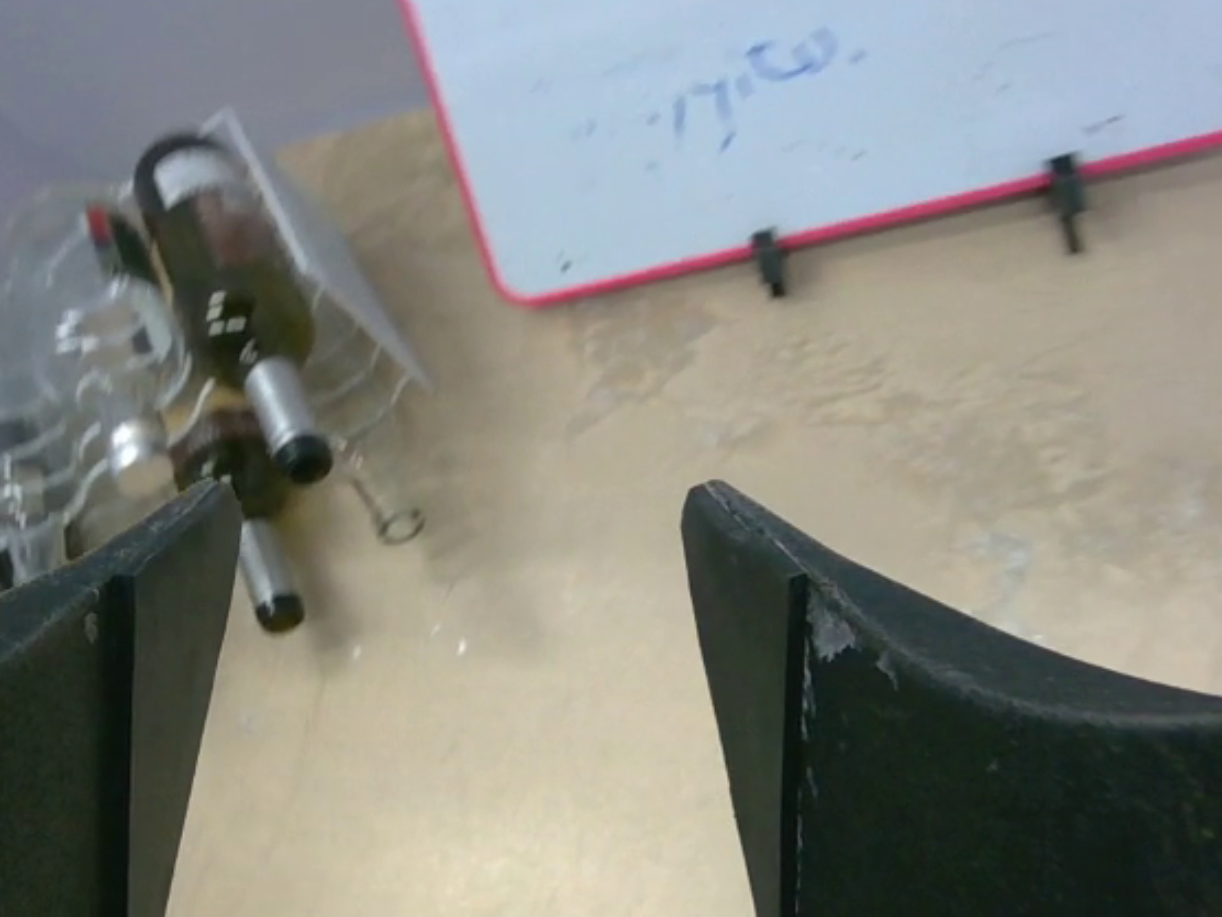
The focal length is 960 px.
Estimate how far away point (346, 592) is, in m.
0.601
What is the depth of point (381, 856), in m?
0.505
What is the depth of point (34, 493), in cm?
62.2
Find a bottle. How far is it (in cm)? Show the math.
Position in the image: (209, 225)
Edges: (185, 330), (299, 288)
Size in pixels = sqrt((299 - 185)^2 + (330 - 288)^2) = 121 px
Real size: about 6.8 cm
Distance = focal length * real size / size in pixels = 960 * 6.8 / 121 = 54.0 cm
